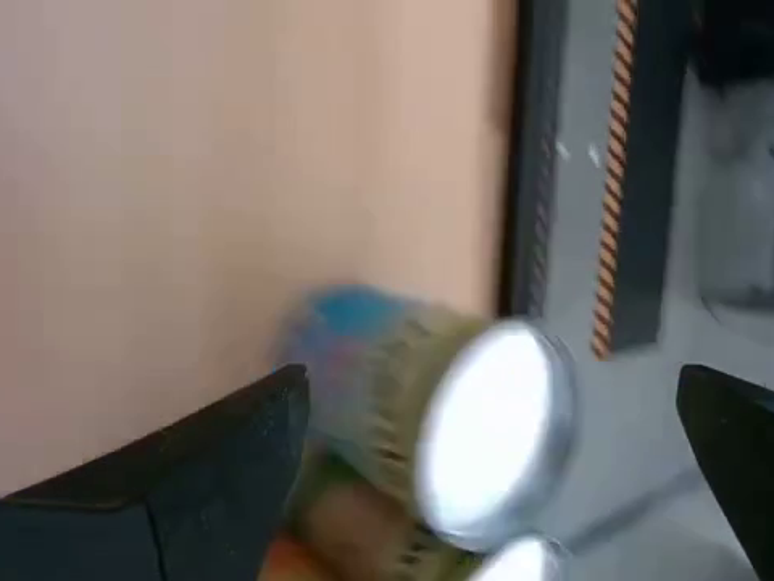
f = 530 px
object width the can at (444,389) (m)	0.058
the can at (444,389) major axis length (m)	0.111
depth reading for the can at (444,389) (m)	0.133
